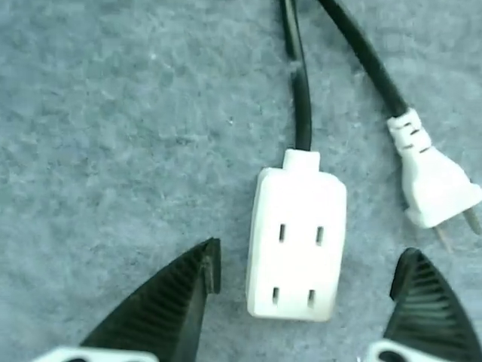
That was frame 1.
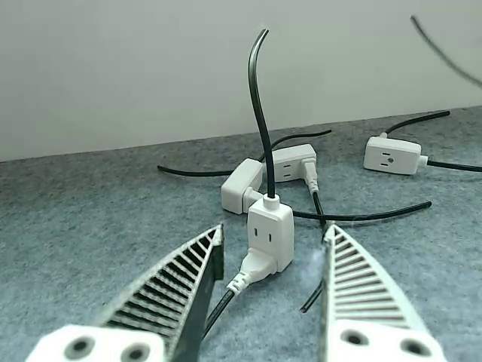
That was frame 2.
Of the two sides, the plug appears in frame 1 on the right.
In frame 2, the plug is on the right.
